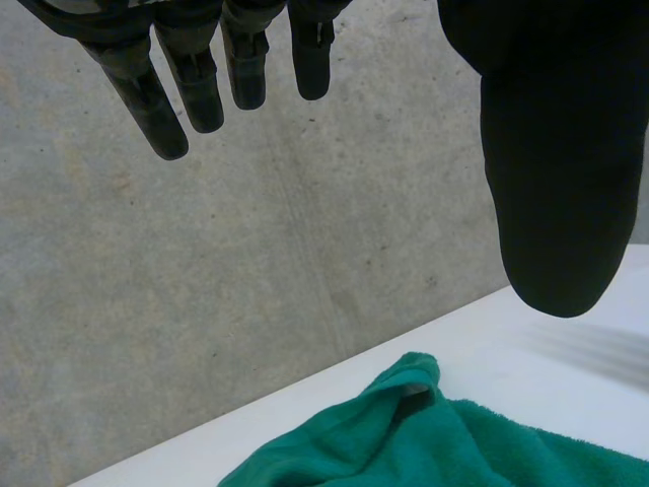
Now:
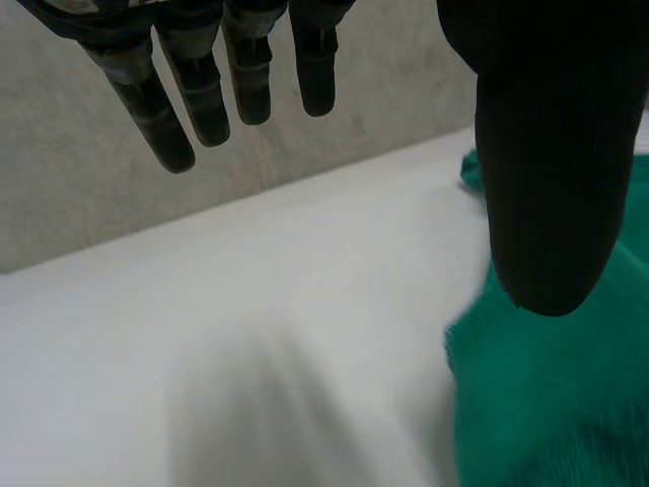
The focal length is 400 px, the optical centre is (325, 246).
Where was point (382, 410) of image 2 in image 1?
out of view
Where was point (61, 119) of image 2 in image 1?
[149, 313]
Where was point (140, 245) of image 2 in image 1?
[221, 442]
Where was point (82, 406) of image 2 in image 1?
out of view
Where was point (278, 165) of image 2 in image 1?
[354, 333]
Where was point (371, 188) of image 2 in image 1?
[465, 365]
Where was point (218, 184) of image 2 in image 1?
[295, 359]
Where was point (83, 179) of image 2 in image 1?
[165, 369]
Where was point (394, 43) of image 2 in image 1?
[458, 202]
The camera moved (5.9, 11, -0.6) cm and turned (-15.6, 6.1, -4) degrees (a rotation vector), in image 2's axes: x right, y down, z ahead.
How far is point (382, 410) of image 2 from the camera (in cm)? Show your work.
In image 1: out of view, so can't triangulate
Estimated depth ≈ 22.7 cm
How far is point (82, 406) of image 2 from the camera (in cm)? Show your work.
In image 1: out of view, so can't triangulate
Estimated depth ≈ 28.4 cm
